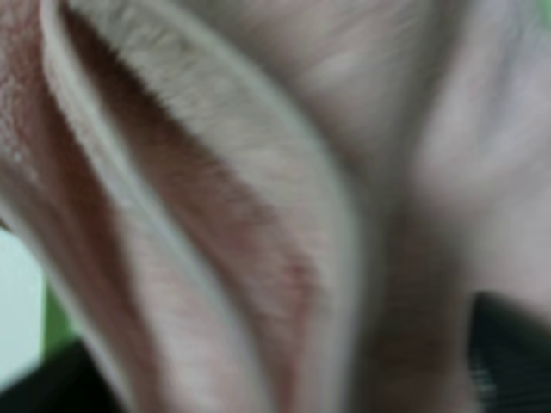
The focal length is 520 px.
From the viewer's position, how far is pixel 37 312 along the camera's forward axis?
24.8 cm

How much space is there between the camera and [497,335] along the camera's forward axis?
4.69 inches

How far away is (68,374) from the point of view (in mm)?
109

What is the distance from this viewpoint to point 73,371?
0.362 feet

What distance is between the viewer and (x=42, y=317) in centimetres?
24.7

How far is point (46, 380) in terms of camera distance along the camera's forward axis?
0.10m
